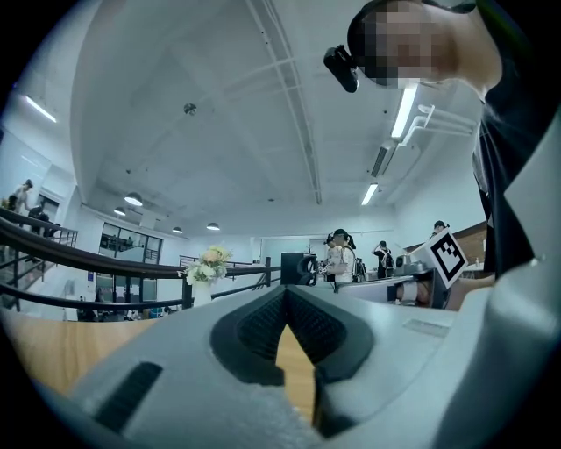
is point <187, 248> more distant from the lens than point <211, 148>
True or false?
true
Which is closer: point <323, 327>, point <318, 149>?
point <323, 327>
Range to point <341, 183>?
379 cm
Tell me if point <381, 193> is beyond 800 cm from the camera. True or false?
false
Estimate the camera's range to point <277, 244>.
539 cm
Work out how far point <323, 327> is from point <341, 183>.
427 cm
